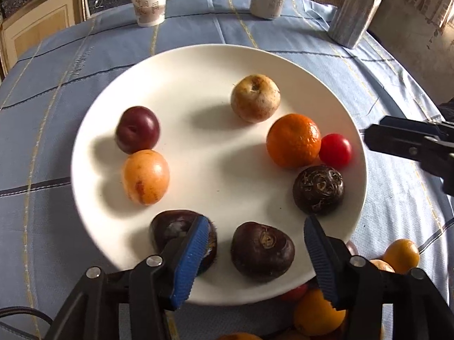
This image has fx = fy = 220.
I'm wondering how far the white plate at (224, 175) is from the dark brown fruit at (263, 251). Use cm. 7.4
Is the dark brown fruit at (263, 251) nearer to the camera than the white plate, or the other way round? dark brown fruit
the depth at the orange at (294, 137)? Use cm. 16.1
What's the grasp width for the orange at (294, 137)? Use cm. 4.4
